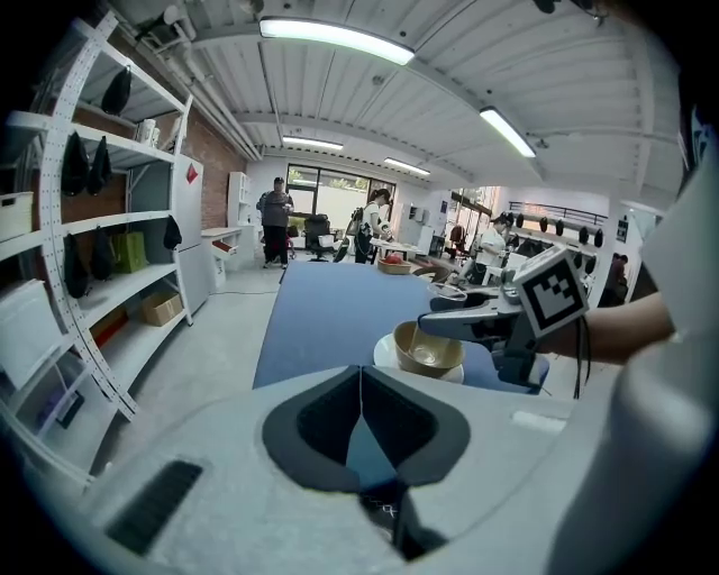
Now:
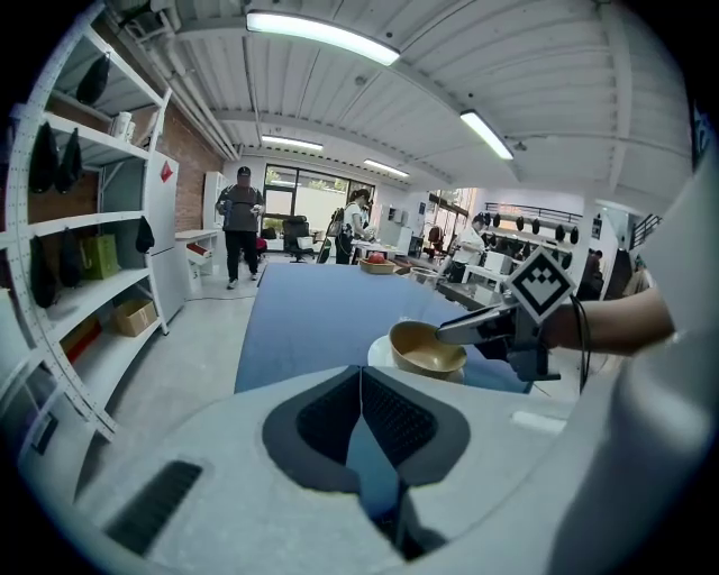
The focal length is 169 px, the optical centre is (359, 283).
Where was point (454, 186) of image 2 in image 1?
[476, 185]
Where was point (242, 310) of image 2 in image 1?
[264, 304]
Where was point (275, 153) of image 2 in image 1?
[297, 153]
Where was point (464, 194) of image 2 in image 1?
[487, 193]
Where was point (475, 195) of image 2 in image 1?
[499, 194]
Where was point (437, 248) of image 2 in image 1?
[459, 248]
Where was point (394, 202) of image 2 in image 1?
[416, 201]
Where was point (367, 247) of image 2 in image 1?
[387, 246]
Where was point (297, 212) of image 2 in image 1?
[318, 211]
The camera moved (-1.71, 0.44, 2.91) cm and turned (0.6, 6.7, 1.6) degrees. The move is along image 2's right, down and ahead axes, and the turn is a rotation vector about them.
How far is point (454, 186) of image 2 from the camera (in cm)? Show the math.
Match in image 1: (476, 185)
Lens distortion: too large to triangulate
Depth ≈ 416.3 cm
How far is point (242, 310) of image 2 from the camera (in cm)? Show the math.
Match in image 1: (264, 304)
Lens distortion: too large to triangulate
Depth ≈ 164.5 cm
